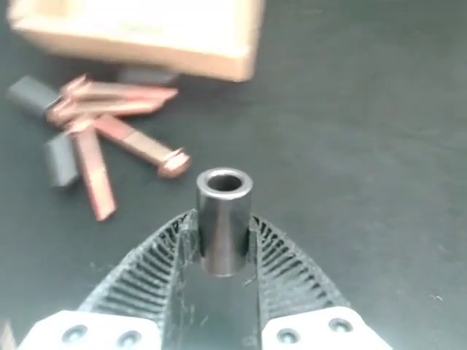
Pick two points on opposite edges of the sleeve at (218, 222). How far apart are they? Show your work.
Physical size ≈ 1.8 cm
Opposite edges: (198, 222), (249, 222)
Apparent size = 249 - 198 = 51 px
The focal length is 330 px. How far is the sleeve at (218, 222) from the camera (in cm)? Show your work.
Distance from the camera = focal length × physical size / apparent size = 330 × 1.8 / 51 = 11.6 cm
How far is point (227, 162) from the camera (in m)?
0.245
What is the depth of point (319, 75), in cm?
25.2
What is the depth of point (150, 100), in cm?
24.7
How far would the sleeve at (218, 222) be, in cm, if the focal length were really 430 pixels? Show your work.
Distance from the camera = focal length × physical size / apparent size = 430 × 1.8 / 51 = 15.2 cm
